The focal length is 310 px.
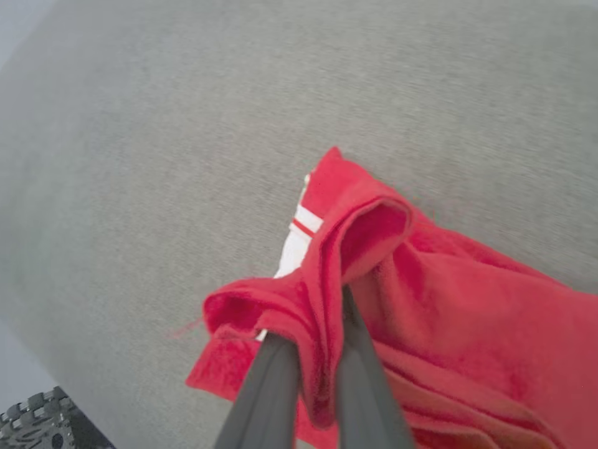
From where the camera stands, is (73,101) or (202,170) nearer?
(202,170)

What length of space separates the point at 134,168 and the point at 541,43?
0.35 metres

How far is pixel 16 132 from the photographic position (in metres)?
0.40

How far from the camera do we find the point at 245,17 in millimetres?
330

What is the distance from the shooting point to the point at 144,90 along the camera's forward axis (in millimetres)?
330

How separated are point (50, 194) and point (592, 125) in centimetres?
46.7

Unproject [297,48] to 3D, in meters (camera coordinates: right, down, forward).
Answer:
(-0.001, -0.156, 0.285)

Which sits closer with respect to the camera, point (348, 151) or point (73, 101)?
point (348, 151)

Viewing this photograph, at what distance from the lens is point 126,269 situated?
26.3 centimetres

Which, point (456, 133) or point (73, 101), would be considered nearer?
point (456, 133)

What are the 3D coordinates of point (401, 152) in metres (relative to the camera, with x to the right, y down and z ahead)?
(0.071, -0.050, 0.214)

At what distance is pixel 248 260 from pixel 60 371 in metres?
0.21

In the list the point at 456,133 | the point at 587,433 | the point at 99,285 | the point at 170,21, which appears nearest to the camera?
the point at 587,433

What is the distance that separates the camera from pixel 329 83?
0.843 ft

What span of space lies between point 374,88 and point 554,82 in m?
0.12

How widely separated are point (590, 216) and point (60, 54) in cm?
59.9

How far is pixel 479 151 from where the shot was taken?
0.650 feet

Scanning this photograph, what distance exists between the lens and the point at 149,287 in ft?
0.81

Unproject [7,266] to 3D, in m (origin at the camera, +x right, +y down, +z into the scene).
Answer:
(-0.311, 0.045, 0.331)

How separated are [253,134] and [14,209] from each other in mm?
298

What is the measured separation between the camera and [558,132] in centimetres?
18.9

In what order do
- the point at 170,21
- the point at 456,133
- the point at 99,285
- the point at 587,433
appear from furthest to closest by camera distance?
1. the point at 170,21
2. the point at 99,285
3. the point at 456,133
4. the point at 587,433

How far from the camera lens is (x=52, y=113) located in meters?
0.38
